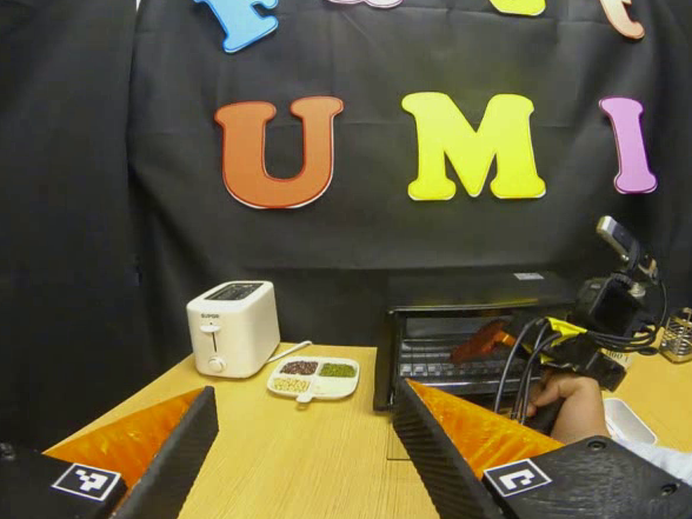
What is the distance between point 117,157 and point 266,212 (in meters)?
0.420

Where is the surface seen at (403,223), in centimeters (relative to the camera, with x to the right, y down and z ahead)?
(13.4, -9.5, 86.5)

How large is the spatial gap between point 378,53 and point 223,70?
41.6cm

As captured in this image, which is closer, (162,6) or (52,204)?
(52,204)

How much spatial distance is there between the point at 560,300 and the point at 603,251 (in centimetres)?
49.3

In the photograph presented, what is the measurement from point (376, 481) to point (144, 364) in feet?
2.604

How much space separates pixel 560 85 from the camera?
2.524 feet

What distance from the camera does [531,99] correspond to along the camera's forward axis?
0.801 meters

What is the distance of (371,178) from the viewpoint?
2.824ft

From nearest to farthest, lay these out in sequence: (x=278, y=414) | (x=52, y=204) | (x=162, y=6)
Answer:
(x=278, y=414), (x=52, y=204), (x=162, y=6)

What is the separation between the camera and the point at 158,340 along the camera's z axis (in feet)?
3.141

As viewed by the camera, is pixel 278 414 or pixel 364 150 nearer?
pixel 278 414

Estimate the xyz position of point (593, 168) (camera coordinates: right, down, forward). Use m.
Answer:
(0.638, -0.240, 0.781)

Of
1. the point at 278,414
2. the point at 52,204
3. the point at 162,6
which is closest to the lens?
the point at 278,414

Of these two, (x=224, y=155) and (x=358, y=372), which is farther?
(x=224, y=155)

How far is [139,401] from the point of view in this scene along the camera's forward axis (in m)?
0.521

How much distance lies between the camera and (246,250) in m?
0.899

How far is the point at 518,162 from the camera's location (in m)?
0.826

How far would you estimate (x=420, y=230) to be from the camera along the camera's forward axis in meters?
0.863

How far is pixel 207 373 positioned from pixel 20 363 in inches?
17.28

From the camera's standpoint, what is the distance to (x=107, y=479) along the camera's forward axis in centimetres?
6.2

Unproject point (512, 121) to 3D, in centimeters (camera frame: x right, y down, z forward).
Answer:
(42.5, -37.6, 81.6)

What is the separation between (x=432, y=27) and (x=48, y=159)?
3.321ft
